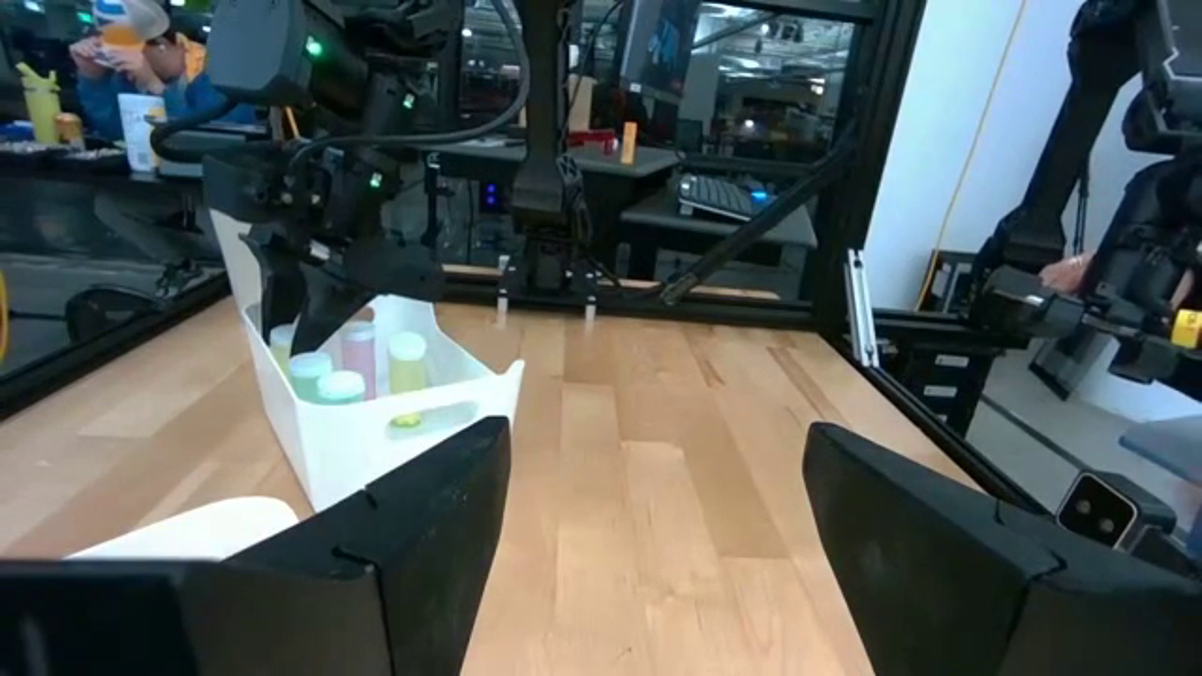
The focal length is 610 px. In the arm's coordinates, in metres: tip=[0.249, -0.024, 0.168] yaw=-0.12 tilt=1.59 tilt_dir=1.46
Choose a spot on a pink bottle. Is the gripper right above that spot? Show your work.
Pink bottle: pixel (357, 352)
Going straight down, the gripper lands: below the picture
Error right in the picture ≈ -0.189 m
Error up in the picture ≈ 0.337 m
Picture right, in the arm's axes = (cos(yaw), sin(yaw)) = (cos(-0.12), sin(-0.12)) = (0.993, -0.120)
Picture up, in the arm's axes = (-sin(yaw), cos(yaw)) = (0.120, 0.993)
Move = error right · picture right + error up · picture up = -0.189 · (0.993, -0.120) + 0.337 · (0.120, 0.993) = (-0.147, 0.357) m
New position = tip + move = (0.249, -0.024) + (-0.147, 0.357) = (0.102, 0.333) m
Distance to move = √((-0.147)² + 0.357²) = 0.386 m
Lined up (within 0.02 m)? 0.386 ≥ 0.02, so no
